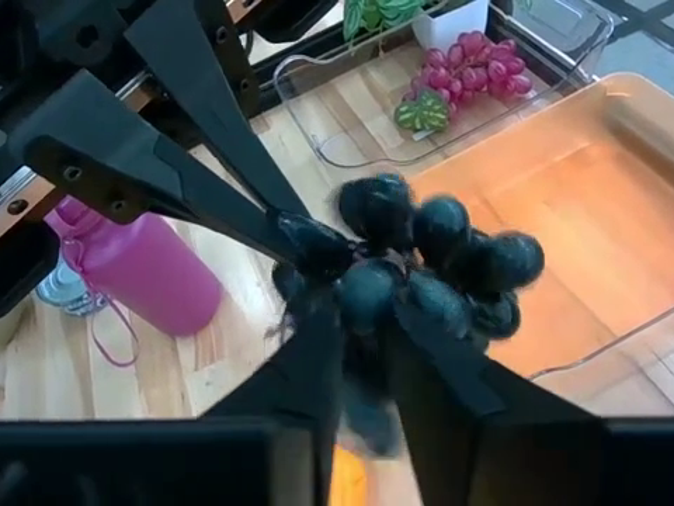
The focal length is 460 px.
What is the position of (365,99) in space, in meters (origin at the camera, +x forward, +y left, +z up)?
(0.530, -0.033, 0.179)

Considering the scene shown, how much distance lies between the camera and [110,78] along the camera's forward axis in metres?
0.137

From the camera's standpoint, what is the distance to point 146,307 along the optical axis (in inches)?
14.32

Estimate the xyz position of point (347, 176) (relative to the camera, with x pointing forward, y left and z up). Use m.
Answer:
(0.473, -0.011, 0.079)

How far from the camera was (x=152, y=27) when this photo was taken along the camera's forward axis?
119 mm

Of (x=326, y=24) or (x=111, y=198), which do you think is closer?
(x=111, y=198)

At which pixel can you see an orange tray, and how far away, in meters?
(612,226), 0.375 meters

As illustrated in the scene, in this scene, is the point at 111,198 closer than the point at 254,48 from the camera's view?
Yes

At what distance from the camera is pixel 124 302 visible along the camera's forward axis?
35.9 centimetres

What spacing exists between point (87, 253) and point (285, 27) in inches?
8.58

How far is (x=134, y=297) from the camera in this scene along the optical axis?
348mm

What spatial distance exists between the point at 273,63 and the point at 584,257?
1.409 ft

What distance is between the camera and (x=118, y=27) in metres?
0.130

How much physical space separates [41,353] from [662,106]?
0.598 meters

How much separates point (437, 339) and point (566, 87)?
463mm

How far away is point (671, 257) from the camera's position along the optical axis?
1.148ft

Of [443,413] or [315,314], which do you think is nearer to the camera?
[443,413]

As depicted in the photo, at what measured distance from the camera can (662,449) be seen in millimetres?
35
